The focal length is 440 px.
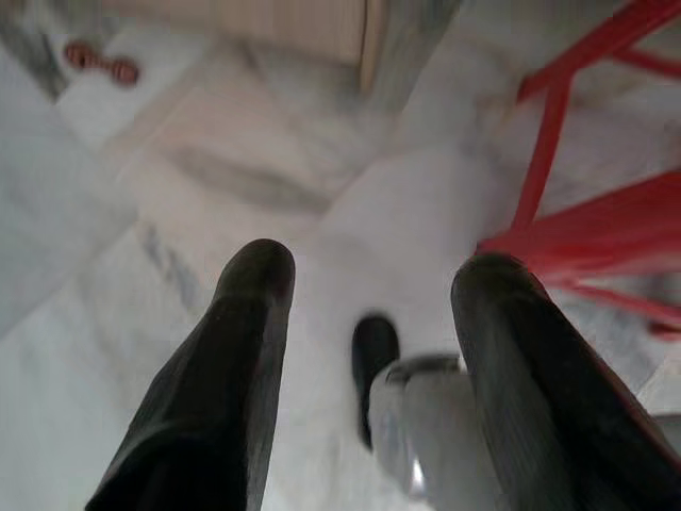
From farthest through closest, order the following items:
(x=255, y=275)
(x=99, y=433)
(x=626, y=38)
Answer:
(x=99, y=433) → (x=626, y=38) → (x=255, y=275)

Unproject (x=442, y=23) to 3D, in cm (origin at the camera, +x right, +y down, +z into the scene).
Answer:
(16.1, -37.2, 68.9)

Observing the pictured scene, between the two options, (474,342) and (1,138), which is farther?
(1,138)

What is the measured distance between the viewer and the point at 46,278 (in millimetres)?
659

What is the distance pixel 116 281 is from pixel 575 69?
2.346ft

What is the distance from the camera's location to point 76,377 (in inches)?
25.52

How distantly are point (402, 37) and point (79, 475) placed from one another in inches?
32.93

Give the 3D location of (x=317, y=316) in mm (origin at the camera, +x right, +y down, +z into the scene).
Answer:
(-37, 95, 650)

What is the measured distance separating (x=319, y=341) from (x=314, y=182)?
0.797 feet

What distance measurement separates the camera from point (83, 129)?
67.3 centimetres

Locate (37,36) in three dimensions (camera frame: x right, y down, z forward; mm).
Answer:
(-485, -346, 682)

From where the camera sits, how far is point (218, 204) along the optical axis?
0.664m

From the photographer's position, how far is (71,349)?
0.651m

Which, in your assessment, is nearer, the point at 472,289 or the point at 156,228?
the point at 472,289

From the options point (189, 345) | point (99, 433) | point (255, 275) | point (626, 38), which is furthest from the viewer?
point (99, 433)

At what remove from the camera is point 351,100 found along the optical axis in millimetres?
675

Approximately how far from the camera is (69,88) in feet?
2.222

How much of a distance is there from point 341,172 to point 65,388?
532mm

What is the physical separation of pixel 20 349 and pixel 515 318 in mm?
790

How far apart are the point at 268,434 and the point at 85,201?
2.328ft

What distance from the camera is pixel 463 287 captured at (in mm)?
99

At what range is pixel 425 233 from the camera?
661 mm

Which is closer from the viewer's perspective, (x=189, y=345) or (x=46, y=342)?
(x=189, y=345)
